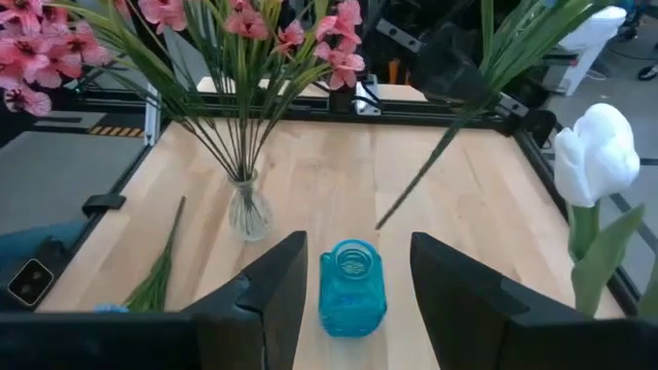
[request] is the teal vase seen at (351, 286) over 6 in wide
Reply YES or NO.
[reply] NO
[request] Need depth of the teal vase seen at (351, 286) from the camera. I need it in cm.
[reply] 31.2 cm
